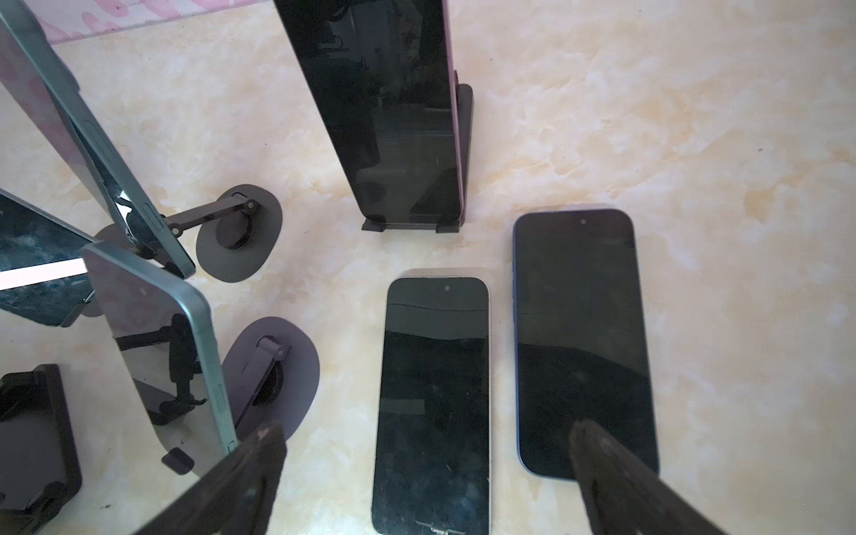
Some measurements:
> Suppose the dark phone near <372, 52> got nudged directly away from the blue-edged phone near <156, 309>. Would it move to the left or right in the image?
right
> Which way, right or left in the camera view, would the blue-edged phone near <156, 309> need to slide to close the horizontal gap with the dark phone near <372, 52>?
right
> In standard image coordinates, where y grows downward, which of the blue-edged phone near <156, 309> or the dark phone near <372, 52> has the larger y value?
the blue-edged phone
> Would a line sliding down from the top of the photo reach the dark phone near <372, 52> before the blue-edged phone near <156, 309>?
yes
